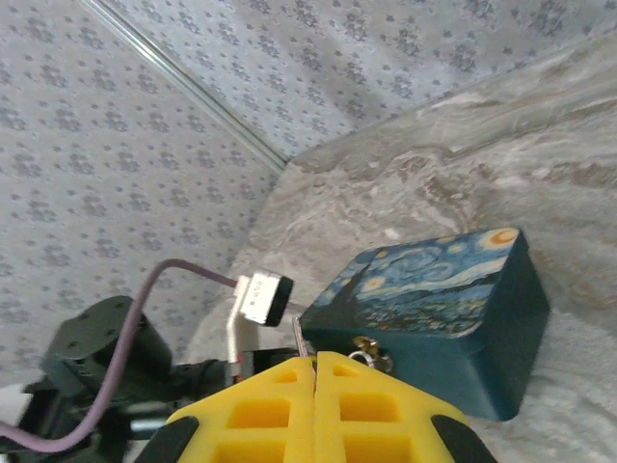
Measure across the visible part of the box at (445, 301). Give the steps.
True size ≈ 17.3 cm
Opposite edges: (352, 261), (540, 342)
Apparent size = √((540 - 352)² + (342 - 261)²) = 205 px
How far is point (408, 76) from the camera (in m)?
0.632
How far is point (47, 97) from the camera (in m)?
0.717
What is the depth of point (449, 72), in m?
0.592
